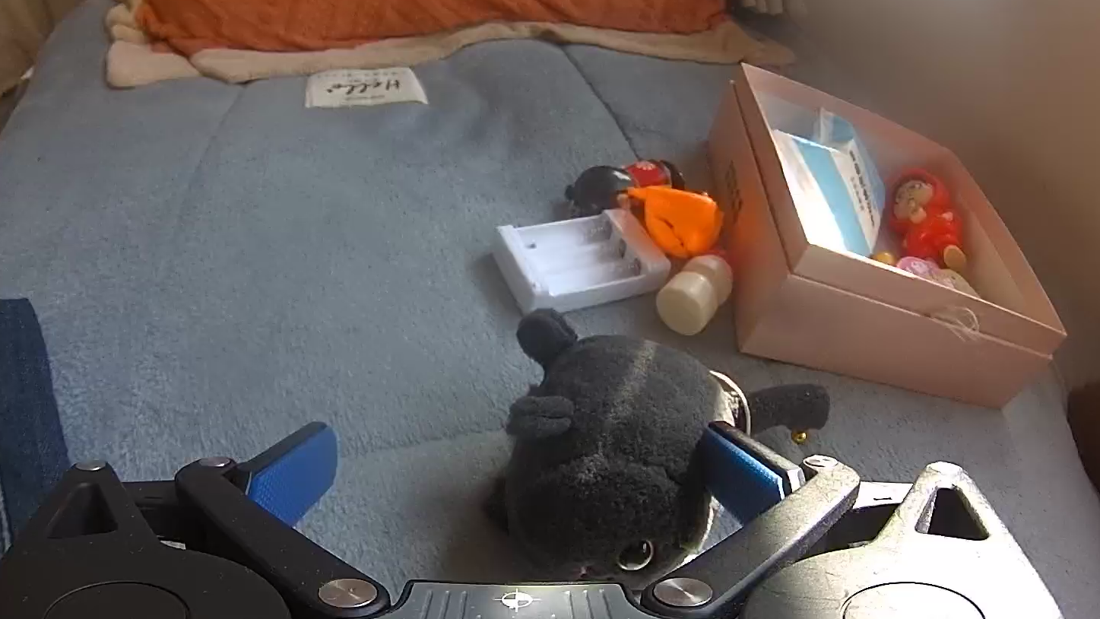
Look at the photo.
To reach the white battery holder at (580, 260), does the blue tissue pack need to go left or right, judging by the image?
Left
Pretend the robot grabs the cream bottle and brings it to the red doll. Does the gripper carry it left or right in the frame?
Right
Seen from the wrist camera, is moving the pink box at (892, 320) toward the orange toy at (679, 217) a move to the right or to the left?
Left
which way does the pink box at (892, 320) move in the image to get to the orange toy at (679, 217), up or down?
Up
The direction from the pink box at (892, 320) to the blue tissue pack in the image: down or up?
Up
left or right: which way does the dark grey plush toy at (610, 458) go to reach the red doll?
Right
